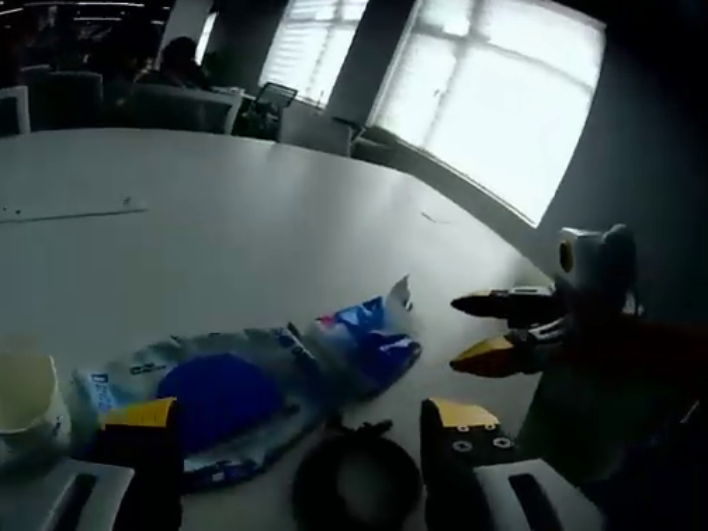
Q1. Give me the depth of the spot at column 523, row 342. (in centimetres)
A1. 20.4

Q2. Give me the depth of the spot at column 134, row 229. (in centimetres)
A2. 34.6

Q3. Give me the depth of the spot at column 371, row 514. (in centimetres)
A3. 18.3

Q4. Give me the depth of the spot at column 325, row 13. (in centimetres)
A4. 281.1

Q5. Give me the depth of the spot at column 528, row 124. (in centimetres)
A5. 172.7

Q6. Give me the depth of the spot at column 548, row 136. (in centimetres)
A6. 163.3

